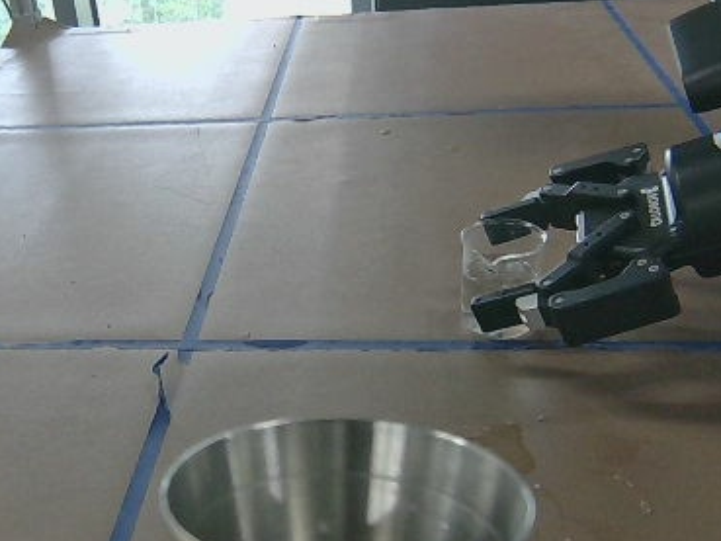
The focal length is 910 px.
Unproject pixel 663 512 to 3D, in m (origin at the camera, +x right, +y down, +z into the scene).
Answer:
(0.140, 0.113, 0.434)

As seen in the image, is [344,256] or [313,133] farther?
[313,133]

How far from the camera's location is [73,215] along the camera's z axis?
0.738 m

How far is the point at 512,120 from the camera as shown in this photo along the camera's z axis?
0.885 meters

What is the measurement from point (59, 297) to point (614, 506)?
0.389 meters

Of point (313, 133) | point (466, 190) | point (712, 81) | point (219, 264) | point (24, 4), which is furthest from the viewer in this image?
point (24, 4)

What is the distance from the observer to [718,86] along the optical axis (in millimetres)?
444

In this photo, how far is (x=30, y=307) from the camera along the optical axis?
0.612 meters

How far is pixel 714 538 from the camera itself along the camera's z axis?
0.420 meters

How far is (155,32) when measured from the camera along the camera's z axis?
122.4 centimetres

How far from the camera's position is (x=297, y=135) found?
2.869 feet

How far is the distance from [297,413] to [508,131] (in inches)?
17.35

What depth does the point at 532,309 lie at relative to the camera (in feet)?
1.682

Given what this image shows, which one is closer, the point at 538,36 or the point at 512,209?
the point at 512,209

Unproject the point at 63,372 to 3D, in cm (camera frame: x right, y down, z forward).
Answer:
(-18.3, 6.2, 54.3)

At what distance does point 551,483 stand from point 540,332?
0.436ft

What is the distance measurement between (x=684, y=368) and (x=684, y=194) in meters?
0.113
